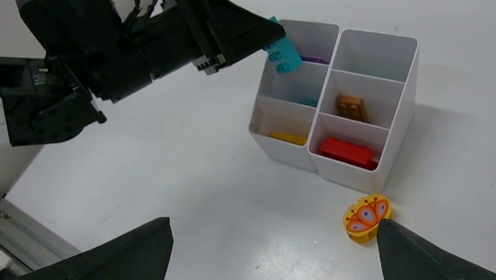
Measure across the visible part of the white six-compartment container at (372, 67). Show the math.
Actual span ~ 18.1 cm
Edge pixels: (317, 170), (354, 30)
Apparent span = sqrt((354 - 317)**2 + (170 - 30)**2) = 145 px
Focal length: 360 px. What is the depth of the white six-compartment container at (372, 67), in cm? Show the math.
Depth = focal length * actual span / apparent span = 360 * 18.1 / 145 = 44.9 cm
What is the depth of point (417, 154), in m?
0.485
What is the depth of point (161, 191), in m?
0.588
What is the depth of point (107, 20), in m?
0.308
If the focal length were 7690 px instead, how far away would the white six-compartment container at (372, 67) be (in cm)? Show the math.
Depth = focal length * actual span / apparent span = 7690 * 18.1 / 145 = 959.9 cm
